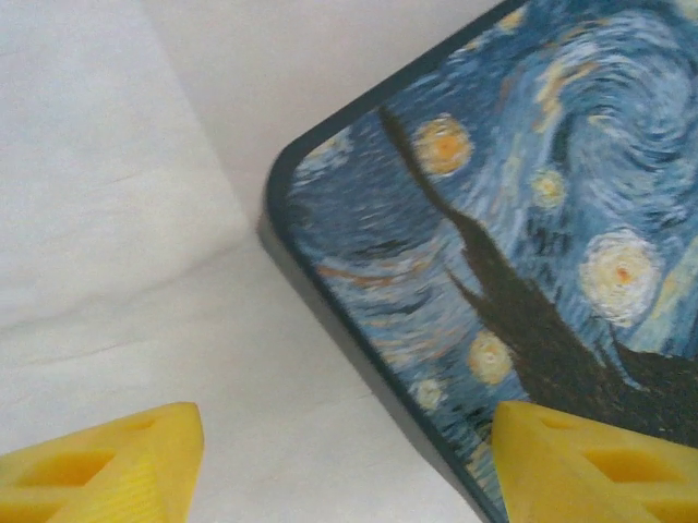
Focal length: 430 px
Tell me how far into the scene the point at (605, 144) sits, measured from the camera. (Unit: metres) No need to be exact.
0.10 meters
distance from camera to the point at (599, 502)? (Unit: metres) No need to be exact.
0.06 meters
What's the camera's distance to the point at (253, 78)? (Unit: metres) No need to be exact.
0.16 meters
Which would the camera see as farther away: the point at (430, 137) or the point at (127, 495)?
the point at (430, 137)
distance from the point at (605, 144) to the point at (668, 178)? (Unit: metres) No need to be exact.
0.02 meters
